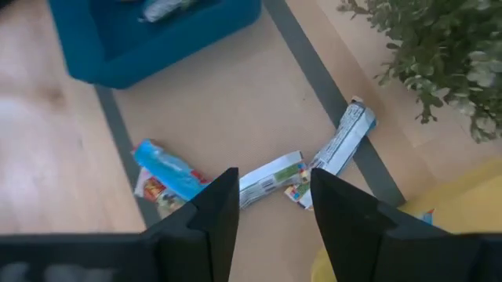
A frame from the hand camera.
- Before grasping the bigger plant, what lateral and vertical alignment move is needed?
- 10.2 cm to the right / 6.3 cm up
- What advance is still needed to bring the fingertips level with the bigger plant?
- 6.4 cm
